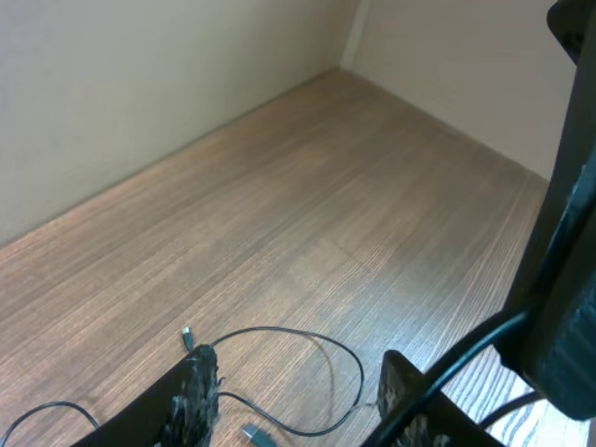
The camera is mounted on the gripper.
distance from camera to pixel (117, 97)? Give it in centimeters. 53.1 cm
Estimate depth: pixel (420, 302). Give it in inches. 22.5 in
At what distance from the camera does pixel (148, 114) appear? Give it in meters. 0.594 m
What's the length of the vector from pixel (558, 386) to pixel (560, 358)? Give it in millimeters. 5 mm
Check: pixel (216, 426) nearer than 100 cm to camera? yes
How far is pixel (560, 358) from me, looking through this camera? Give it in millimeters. 61 mm
